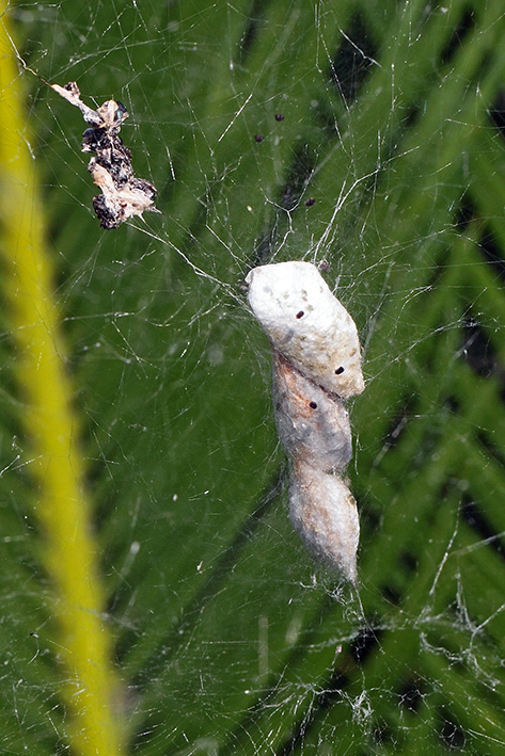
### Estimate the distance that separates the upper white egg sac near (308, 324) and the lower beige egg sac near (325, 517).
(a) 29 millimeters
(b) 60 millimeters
(a) 29 millimeters

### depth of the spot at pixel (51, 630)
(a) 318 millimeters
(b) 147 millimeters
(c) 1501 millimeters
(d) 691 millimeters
(b) 147 millimeters

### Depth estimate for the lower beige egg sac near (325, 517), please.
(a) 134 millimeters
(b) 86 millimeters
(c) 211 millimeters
(a) 134 millimeters

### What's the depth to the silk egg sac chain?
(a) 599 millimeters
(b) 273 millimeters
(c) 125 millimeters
(c) 125 millimeters

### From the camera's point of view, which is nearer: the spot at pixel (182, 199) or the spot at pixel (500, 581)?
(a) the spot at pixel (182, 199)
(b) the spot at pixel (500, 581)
(a) the spot at pixel (182, 199)

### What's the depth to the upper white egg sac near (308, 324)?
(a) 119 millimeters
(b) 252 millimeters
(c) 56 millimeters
(a) 119 millimeters

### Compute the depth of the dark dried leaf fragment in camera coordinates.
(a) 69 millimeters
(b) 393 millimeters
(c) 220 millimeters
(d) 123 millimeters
(d) 123 millimeters

